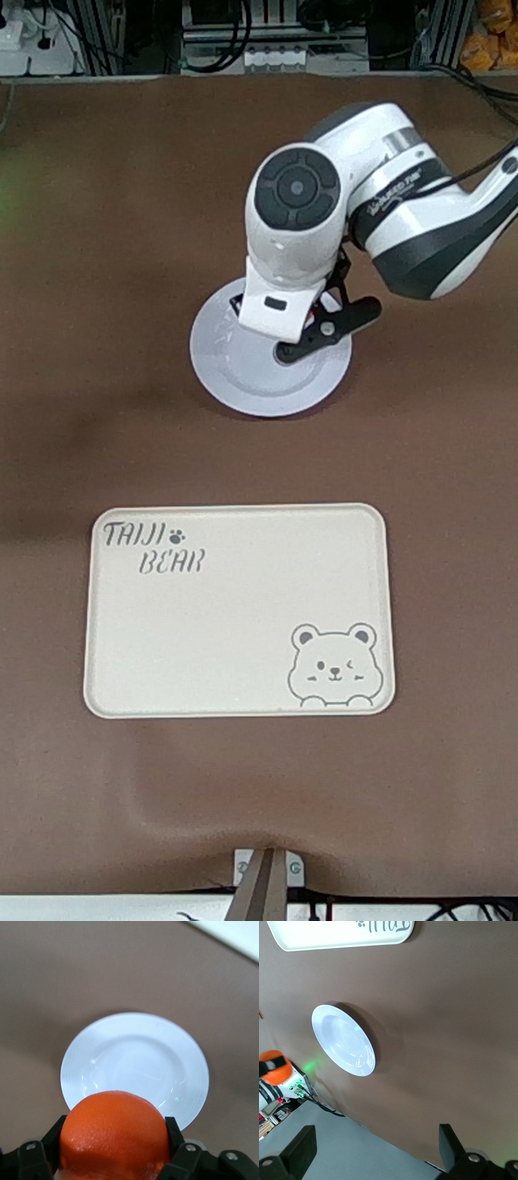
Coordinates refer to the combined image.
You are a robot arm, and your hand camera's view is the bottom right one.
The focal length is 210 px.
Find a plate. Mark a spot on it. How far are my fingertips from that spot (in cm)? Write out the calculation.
Where the fingertips would meet: pixel (378, 1127), depth: about 16.4 cm
Plate: pixel (343, 1040), depth: about 59.1 cm
Ahead = object depth - fingertip depth = 59.1 - 16.4 = 42.7 cm
Right of the fingertips: about -12.6 cm
Down from the fingertips: about -9.0 cm
Straight-line distance = sqrt(ahead^2 + right^2 + down^2) = sqrt(42.7^2 + (-12.6)^2 + (-9.0)^2) = 45.4 cm
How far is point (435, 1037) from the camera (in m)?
0.406
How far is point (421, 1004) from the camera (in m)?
0.382
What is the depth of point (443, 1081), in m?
0.463
